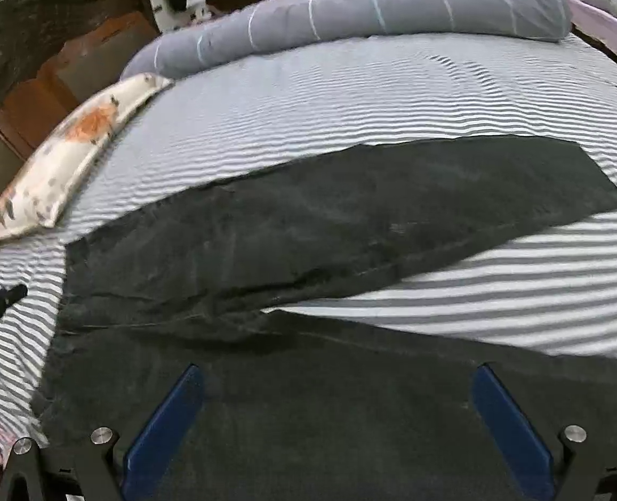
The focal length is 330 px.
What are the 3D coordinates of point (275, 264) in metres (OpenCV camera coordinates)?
(-0.035, 0.015, 0.347)

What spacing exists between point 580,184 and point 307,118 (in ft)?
1.42

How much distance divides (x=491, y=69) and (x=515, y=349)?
610mm

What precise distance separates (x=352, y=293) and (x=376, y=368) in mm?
78

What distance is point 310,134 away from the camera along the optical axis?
49.2cm

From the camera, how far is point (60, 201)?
0.55m

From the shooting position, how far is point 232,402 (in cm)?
26.5

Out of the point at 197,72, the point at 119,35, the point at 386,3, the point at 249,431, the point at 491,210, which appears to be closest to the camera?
the point at 249,431

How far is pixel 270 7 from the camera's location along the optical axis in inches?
32.97

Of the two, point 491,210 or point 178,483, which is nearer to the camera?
point 178,483

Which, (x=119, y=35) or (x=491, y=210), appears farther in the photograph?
(x=119, y=35)

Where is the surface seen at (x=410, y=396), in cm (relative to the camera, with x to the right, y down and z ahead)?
(7.9, 11.5, 23.2)

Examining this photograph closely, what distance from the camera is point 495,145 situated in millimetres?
383

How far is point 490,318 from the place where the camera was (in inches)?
10.00

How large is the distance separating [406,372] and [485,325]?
0.273 feet

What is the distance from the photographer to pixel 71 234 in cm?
52.2

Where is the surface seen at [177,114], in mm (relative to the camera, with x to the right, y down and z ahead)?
(-326, -334, 715)

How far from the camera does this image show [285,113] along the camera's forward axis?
1.831 ft

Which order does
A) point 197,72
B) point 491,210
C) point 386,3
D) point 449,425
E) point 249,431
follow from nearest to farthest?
point 449,425 < point 249,431 < point 491,210 < point 386,3 < point 197,72

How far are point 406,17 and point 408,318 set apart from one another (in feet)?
2.87

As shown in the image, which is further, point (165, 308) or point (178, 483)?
point (165, 308)

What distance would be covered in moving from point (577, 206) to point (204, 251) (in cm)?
45.8

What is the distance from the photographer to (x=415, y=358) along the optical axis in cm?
24.9
